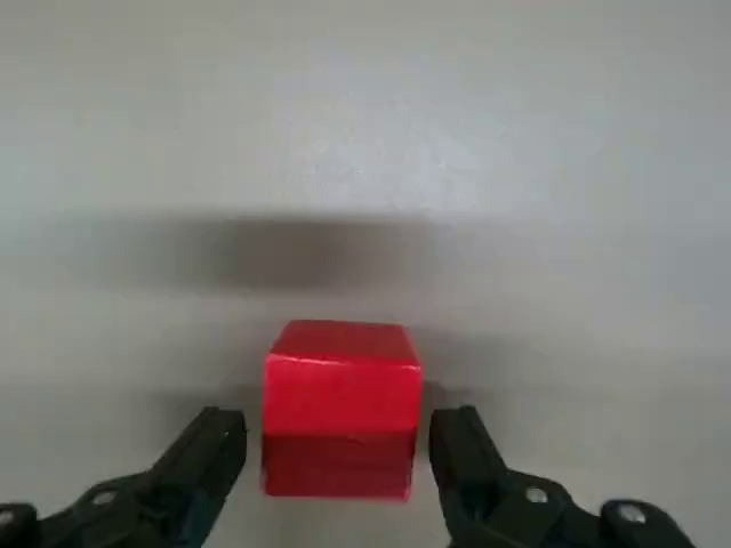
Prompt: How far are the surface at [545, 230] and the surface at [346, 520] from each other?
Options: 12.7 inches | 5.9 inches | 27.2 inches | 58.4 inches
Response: 5.9 inches

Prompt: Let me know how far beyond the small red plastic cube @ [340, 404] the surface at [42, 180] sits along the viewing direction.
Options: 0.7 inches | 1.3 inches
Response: 1.3 inches

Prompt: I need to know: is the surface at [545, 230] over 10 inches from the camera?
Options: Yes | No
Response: No

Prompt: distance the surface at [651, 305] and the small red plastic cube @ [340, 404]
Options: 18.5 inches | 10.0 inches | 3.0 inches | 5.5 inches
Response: 5.5 inches

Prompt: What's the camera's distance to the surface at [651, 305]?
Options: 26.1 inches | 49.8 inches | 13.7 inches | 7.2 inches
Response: 7.2 inches

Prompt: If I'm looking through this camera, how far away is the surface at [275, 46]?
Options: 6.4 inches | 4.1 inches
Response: 6.4 inches

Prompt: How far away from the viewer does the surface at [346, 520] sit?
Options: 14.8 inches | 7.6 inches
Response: 7.6 inches

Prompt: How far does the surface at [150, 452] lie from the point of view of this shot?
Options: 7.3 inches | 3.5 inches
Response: 7.3 inches

